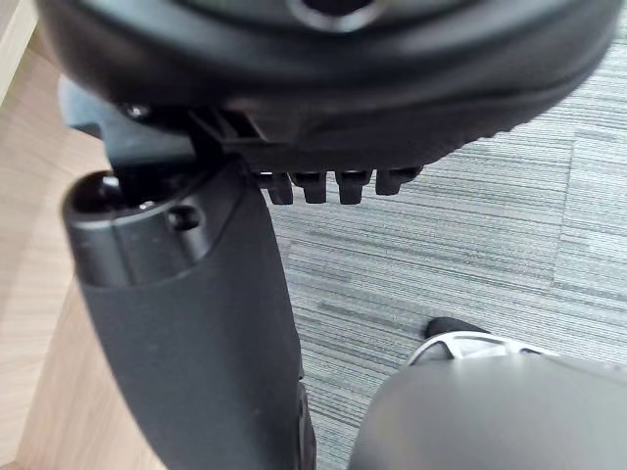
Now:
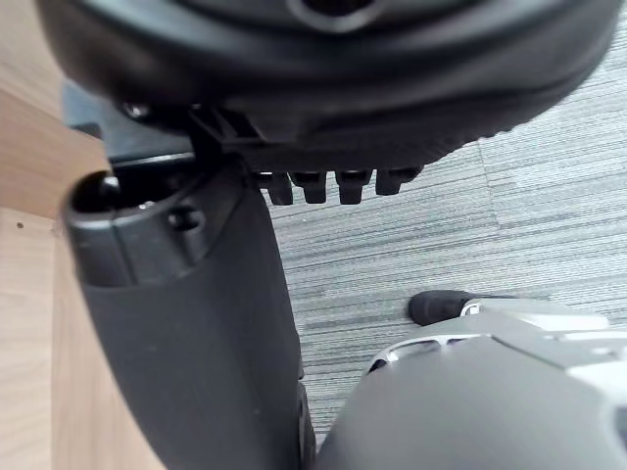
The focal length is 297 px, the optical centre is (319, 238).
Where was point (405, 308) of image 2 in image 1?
[423, 326]
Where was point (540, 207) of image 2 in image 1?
[603, 279]
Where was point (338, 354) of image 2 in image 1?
[341, 342]
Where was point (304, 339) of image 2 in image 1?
[314, 315]
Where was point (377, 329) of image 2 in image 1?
[388, 334]
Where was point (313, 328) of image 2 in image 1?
[328, 310]
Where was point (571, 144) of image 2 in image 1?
out of view
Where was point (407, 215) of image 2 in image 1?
[461, 237]
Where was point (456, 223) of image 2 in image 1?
[508, 263]
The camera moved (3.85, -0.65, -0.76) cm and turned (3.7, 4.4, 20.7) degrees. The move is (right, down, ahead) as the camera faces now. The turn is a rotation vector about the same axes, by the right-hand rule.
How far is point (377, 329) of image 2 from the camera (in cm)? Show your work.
In image 1: (388, 334)
Lens distortion: small
With the camera's turn undone = (388, 334) rotated by (-3.7, -4.4, -20.7) degrees = (399, 326)
Parallax in x = 399 - 377 = 22 px
Pixels from centre = 399 - 319 = 80 px
Depth = (focal length × move right - pixels from centre × move ahead) / parallax = (297 × 3.85 - 80 × (-0.76)) / 22 = (1143.45 - (-60.8)) / 22 = 1204.25 / 22 = 54.7 cm
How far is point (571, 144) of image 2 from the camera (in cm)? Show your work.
In image 1: out of view, so can't triangulate
Depth by eye ≈ 53.1 cm
